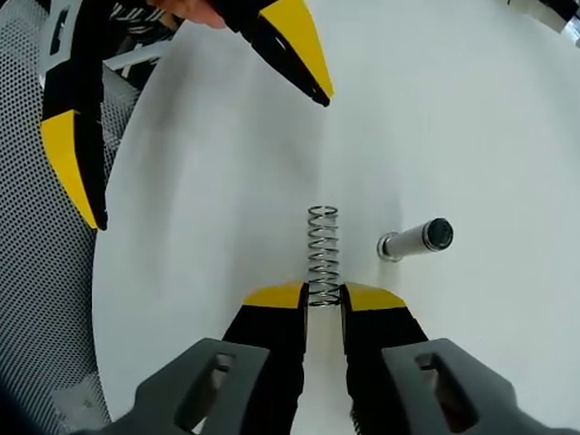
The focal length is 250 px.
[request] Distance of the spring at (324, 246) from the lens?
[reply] Around 13.8 cm.
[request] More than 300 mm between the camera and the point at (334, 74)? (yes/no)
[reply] no
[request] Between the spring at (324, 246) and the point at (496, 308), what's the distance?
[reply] Roughly 12.9 cm.
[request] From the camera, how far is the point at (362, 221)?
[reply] The camera is 14.0 cm from the point at (362, 221).
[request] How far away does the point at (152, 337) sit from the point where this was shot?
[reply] It's roughly 12.9 cm from the lens.
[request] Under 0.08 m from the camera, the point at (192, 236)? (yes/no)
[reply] no
